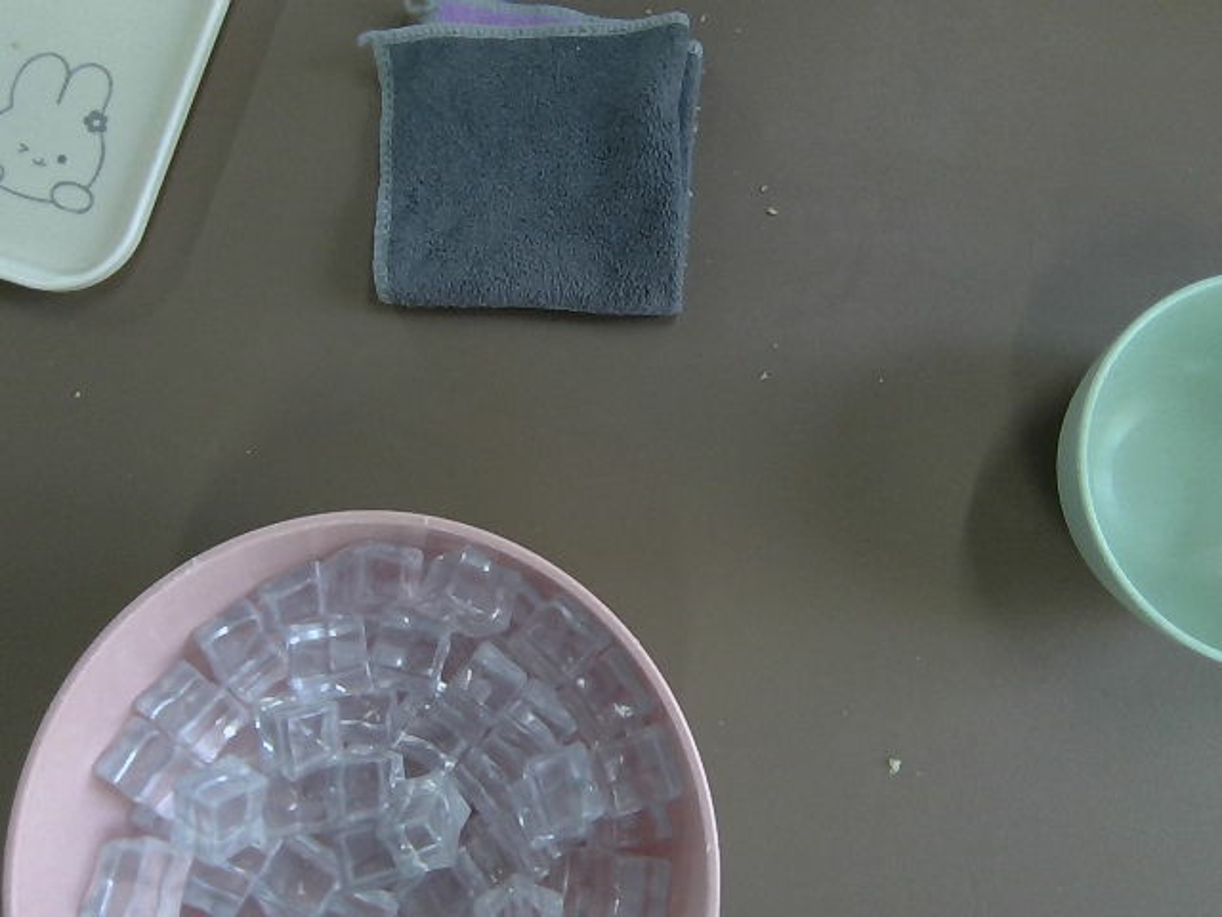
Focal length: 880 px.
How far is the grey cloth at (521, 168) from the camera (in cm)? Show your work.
Physical span ≈ 12.5 cm
Endpoints: (381, 173), (690, 163)
Span in the image = √((690 − 381)² + (173 − 163)²) = 309 px
Distance = focal length × physical span / span in the image = 880 × 12.5 / 309 = 35.6 cm
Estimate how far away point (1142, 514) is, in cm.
34.1
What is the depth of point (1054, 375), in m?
0.35
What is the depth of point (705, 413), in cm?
35.4
